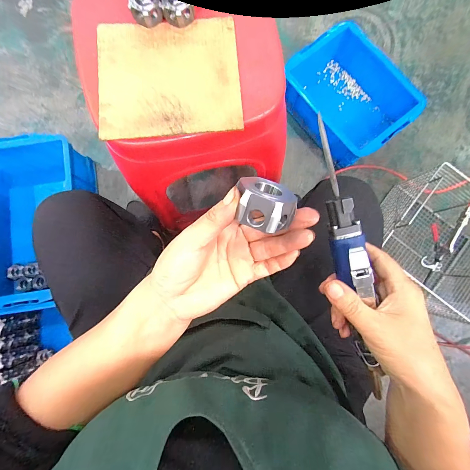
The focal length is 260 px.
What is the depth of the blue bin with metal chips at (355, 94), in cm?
83.9
